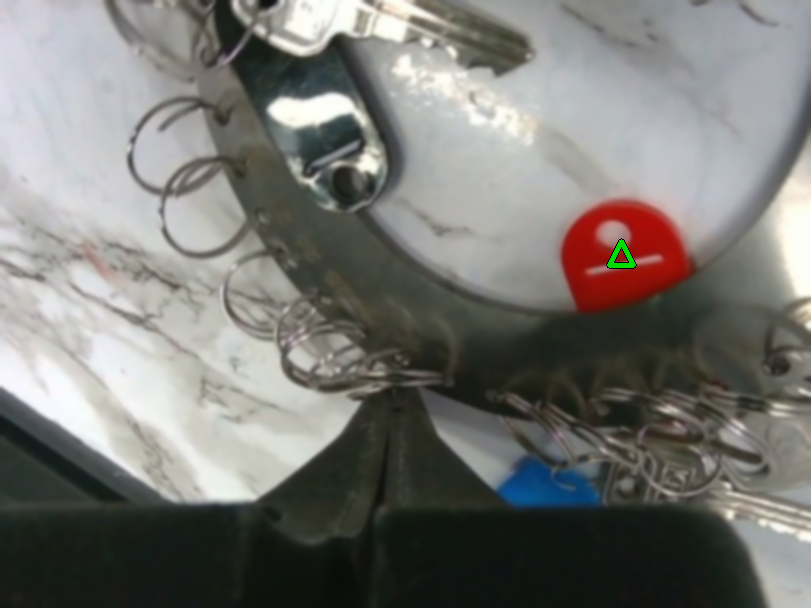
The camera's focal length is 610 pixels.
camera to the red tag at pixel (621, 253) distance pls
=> about 111 mm
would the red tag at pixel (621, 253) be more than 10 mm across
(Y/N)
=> Y
